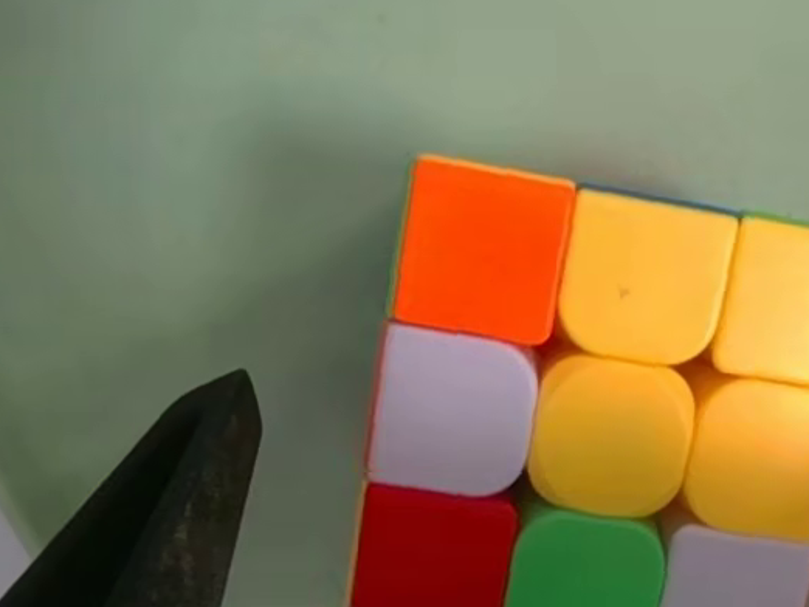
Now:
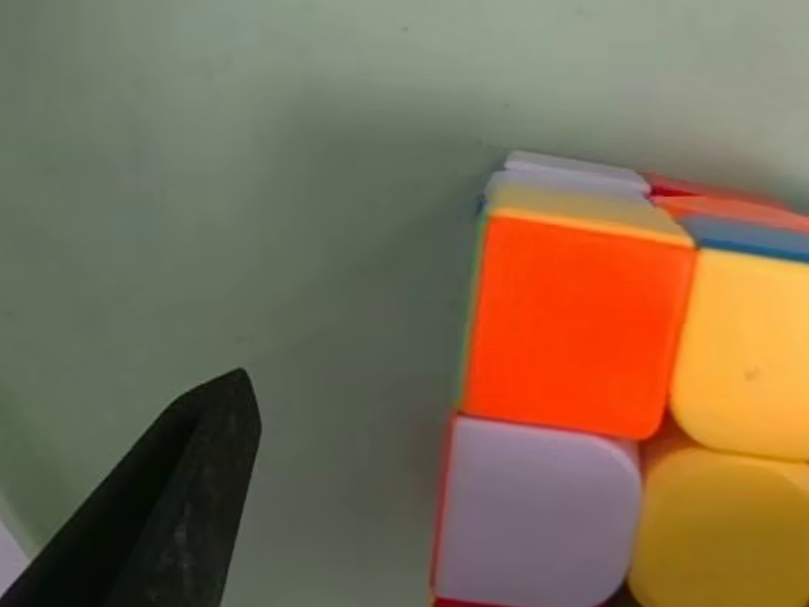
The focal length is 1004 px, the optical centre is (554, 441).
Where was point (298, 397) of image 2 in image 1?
[254, 377]
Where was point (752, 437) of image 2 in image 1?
[625, 344]
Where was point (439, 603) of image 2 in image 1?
[371, 486]
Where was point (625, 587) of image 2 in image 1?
[525, 475]
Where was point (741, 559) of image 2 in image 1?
[620, 450]
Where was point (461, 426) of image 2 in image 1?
[393, 332]
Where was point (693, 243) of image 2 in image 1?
[574, 185]
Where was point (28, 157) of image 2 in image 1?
[30, 162]
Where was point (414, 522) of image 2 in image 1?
[353, 494]
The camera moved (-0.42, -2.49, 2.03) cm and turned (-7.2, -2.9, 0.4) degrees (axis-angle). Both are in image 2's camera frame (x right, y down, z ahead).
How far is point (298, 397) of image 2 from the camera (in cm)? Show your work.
Match in image 1: (254, 377)
Lens distortion: small
Without the rotation = (254, 377) rotated by (7.2, 2.9, -0.4) degrees = (303, 252)
Parallax in y = 252 - 397 = -145 px
Pixels from centre = 252 - 441 = -189 px
Depth = (focal length × move down - pixels from centre × move ahead) / parallax = (1004 × (-2.49) - (-189) × 2.03) / (-145) = (-2499.96 - (-383.67)) / (-145) = -2116.29 / (-145) = 14.6 cm
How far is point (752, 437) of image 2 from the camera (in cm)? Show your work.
Match in image 1: (625, 344)
Lens distortion: small
Without the rotation = (625, 344) rotated by (7.2, 2.9, -0.4) degrees = (677, 213)
Parallax in y = 213 - 437 = -224 px
Pixels from centre = 213 - 441 = -228 px
Depth = (focal length × move down - pixels from centre × move ahead) / parallax = (1004 × (-2.49) - (-228) × 2.03) / (-224) = (-2499.96 - (-462.84)) / (-224) = -2037.12 / (-224) = 9.1 cm
